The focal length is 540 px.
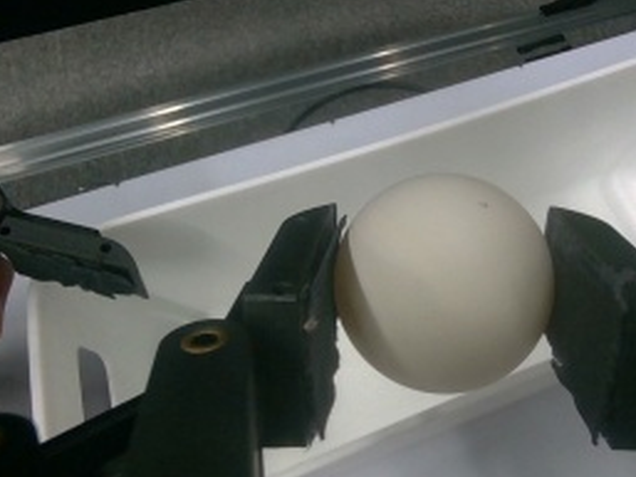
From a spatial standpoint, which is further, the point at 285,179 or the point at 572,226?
the point at 285,179

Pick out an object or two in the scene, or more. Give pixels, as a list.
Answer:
- white ball [446, 285]

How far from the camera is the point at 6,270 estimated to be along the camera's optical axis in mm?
190

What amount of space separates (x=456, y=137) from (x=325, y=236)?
125 millimetres

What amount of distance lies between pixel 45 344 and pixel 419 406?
15.0cm

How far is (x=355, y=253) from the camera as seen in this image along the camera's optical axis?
92mm

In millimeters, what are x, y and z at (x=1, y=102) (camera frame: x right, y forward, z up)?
(-691, 1271, 302)

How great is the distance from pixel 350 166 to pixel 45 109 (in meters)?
1.24

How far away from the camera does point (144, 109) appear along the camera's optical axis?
4.030 feet

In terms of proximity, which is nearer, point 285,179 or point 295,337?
point 295,337

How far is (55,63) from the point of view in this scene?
4.269 feet

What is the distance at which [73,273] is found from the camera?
0.17m

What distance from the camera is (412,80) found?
1.19 meters

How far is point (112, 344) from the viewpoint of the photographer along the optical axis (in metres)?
0.22

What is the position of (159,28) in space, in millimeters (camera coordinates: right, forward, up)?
(-367, 1306, 497)

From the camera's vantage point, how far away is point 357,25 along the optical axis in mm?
1240

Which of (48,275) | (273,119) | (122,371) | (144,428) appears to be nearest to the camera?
(144,428)

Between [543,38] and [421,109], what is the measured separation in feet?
3.38
